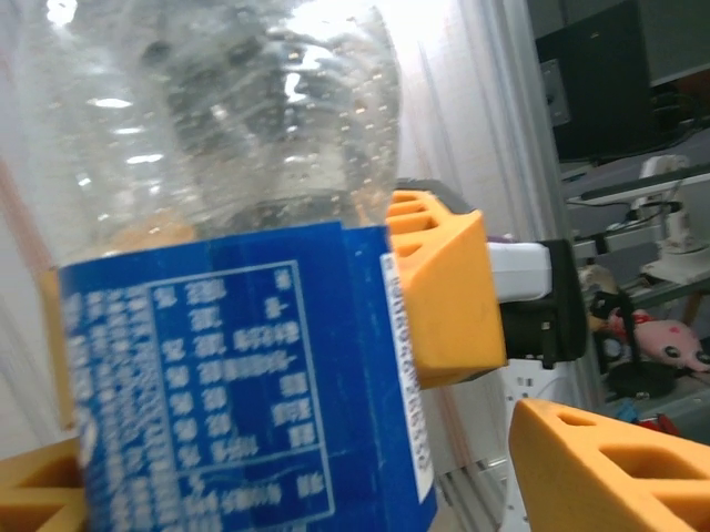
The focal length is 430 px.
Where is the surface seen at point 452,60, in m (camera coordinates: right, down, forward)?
(0.153, -0.306, 0.649)

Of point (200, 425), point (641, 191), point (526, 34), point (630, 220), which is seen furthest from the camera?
point (630, 220)

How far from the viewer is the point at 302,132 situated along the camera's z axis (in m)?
0.067

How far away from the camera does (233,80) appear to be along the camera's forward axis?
0.068m

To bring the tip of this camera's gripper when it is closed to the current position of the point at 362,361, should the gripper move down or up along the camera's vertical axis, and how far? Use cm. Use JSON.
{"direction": "up", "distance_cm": 2.1}

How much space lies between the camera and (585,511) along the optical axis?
64 millimetres

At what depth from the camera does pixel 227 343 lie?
5.2 cm

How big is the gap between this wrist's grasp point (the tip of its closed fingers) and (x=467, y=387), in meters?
0.706

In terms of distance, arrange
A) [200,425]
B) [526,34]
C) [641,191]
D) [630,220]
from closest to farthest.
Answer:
[200,425] → [526,34] → [641,191] → [630,220]

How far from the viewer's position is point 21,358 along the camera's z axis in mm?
660

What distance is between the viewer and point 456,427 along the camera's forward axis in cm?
76.0

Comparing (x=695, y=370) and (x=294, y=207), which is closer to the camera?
(x=294, y=207)

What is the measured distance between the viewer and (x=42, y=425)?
682mm

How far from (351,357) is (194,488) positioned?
2.4 centimetres

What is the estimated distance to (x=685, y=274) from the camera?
3.638ft

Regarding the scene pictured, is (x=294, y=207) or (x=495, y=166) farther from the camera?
(x=495, y=166)

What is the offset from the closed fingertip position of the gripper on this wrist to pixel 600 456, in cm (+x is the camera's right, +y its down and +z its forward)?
(3.8, -0.4, -2.8)

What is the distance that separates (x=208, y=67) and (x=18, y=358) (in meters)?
0.790

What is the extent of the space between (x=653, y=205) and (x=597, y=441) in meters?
0.847

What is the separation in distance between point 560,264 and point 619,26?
1.604 ft

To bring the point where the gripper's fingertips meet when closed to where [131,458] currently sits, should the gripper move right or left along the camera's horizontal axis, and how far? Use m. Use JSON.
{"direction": "left", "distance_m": 0.027}

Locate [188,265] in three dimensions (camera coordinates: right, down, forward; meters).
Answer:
(-0.019, 0.000, 0.052)

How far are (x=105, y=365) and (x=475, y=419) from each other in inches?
31.37

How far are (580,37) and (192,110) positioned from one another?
83.6cm

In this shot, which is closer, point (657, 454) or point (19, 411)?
point (657, 454)

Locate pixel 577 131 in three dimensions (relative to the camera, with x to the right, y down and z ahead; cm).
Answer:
(41.0, -23.8, 77.5)

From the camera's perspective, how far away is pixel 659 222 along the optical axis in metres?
0.756
